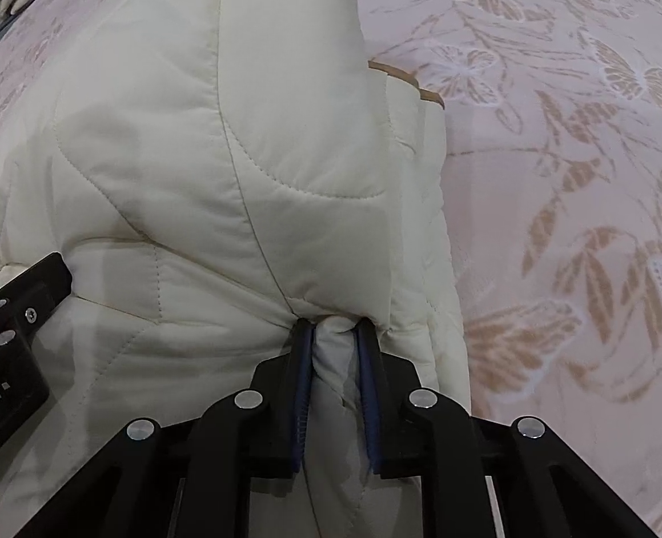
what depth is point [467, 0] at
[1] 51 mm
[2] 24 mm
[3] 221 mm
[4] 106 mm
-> 3
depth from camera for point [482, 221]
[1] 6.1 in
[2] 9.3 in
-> 1
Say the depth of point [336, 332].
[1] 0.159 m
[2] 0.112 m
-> 2
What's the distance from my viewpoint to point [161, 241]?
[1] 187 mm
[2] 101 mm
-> 2
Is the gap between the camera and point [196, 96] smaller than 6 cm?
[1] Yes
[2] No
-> 2
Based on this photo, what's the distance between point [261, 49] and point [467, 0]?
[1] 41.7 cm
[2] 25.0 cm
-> 2
